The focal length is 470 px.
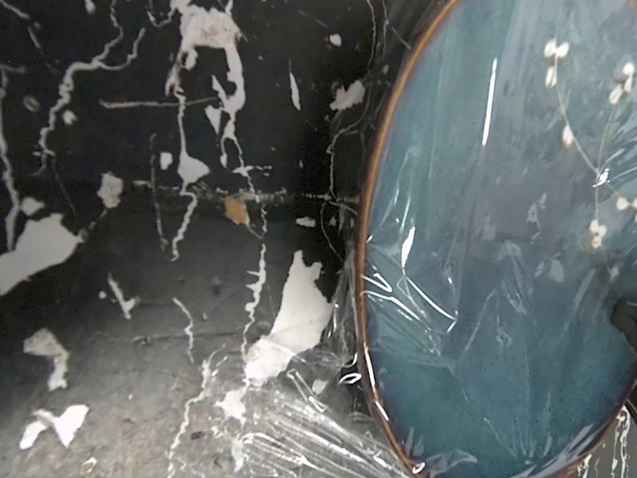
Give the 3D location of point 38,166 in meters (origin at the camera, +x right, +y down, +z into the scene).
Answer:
(-0.065, -0.016, 0.125)

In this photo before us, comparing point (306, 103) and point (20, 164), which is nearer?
point (20, 164)

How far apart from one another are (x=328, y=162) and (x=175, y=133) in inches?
1.90

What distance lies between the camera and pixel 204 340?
0.490 ft

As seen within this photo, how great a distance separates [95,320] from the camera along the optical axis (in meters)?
0.135

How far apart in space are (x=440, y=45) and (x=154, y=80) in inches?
3.35

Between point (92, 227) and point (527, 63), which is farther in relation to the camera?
point (527, 63)

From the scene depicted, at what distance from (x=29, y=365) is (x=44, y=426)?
0.62 inches

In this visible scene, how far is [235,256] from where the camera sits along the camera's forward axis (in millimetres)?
151

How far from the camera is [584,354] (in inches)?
8.33

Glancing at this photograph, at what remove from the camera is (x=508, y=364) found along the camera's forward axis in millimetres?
192

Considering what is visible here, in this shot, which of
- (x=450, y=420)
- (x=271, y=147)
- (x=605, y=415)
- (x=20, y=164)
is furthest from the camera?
(x=605, y=415)

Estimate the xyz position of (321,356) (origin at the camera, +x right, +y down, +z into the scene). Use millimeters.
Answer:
(2, 39, 170)

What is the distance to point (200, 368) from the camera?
0.492 ft

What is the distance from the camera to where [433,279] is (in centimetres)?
16.9

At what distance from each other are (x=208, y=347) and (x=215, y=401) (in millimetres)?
17

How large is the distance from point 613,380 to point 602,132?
11.9cm

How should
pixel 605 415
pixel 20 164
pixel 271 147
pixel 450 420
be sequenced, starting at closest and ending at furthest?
pixel 20 164 < pixel 271 147 < pixel 450 420 < pixel 605 415

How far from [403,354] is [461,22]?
108 mm

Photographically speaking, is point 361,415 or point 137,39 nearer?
point 137,39

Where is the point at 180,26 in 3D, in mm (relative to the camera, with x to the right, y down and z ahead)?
(-35, -54, 135)

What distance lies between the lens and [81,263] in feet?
0.434

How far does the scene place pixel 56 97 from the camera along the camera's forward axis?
0.125 metres
